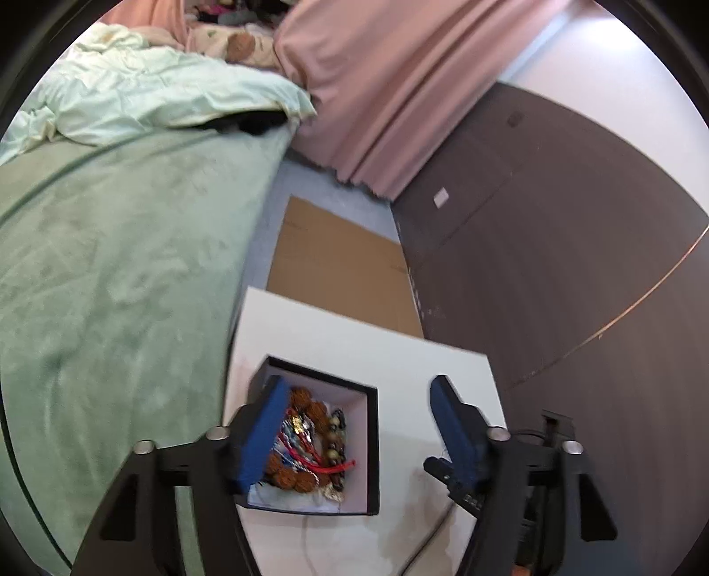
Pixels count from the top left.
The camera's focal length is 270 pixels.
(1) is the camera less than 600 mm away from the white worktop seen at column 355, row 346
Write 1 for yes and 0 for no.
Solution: 1
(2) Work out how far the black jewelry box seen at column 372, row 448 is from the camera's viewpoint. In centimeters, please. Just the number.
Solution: 20.7
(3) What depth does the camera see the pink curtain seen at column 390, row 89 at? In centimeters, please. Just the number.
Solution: 109.0
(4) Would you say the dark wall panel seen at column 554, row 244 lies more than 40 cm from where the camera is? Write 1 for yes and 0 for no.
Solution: 1
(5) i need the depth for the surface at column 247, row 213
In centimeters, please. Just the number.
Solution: 37.2
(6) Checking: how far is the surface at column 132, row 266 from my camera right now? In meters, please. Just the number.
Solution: 0.217
